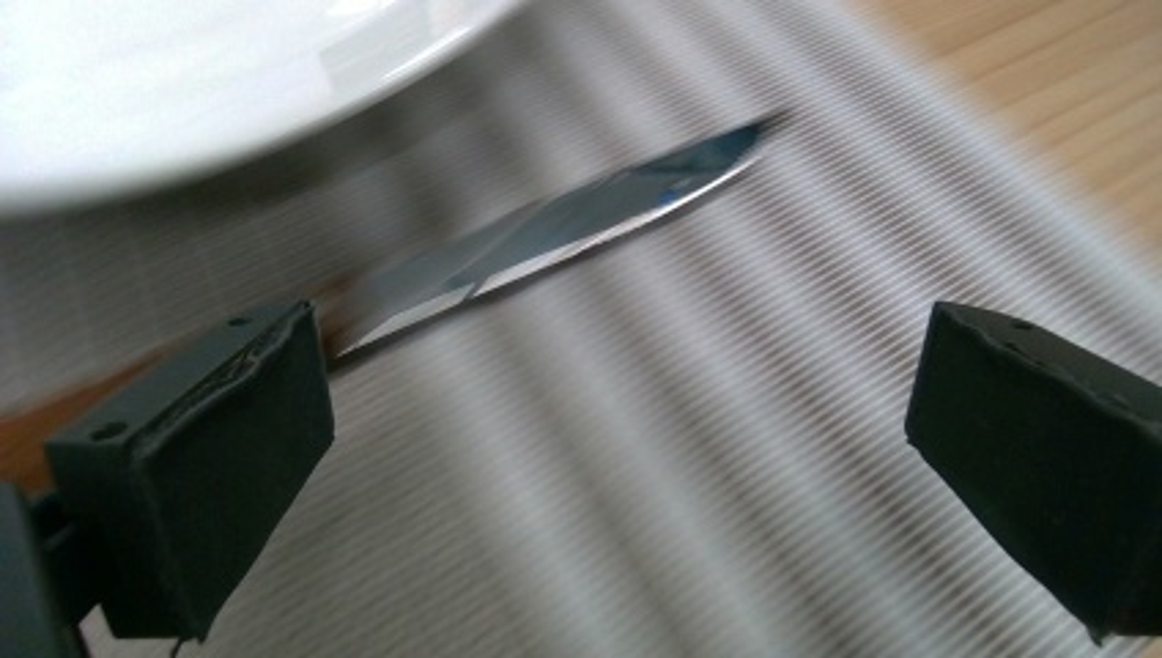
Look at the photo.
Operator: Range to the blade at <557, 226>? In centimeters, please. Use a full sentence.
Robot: The blade at <557, 226> is at a depth of 13.4 cm.
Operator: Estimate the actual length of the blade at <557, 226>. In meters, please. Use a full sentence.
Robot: Judging from the image, the blade at <557, 226> is about 0.108 m long.
